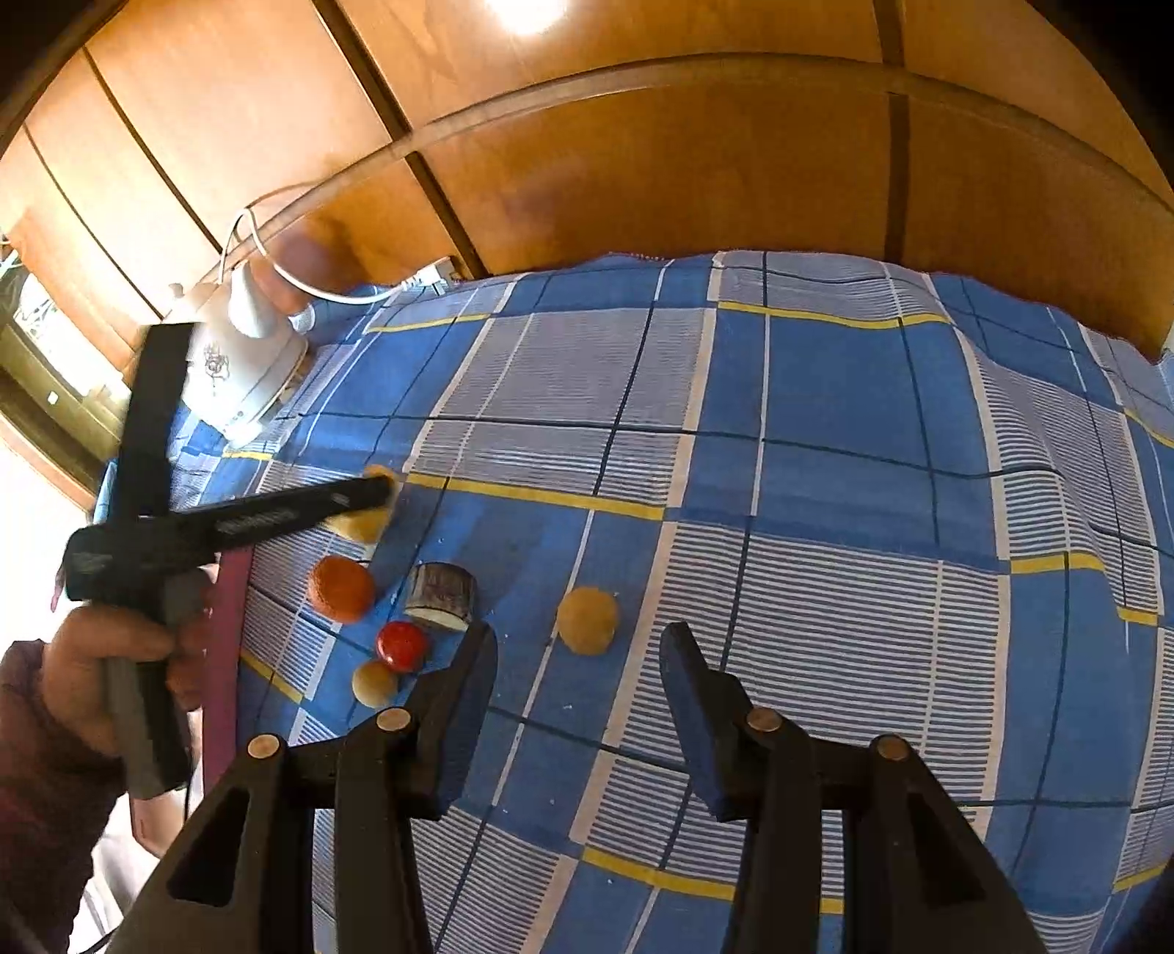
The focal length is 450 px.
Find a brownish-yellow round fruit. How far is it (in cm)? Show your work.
Pixel: (588, 614)
Opposite edges: (575, 652), (597, 589)
Span in the image = √((597 − 575)² + (652 − 589)²) = 67 px
True span ≈ 2.8 cm
Distance = focal length × true span / span in the image = 450 × 2.8 / 67 = 18.8 cm
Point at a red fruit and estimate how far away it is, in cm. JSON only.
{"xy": [401, 643], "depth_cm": 19.8}
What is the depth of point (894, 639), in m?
0.151
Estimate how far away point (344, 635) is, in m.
0.233
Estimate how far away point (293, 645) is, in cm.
23.9
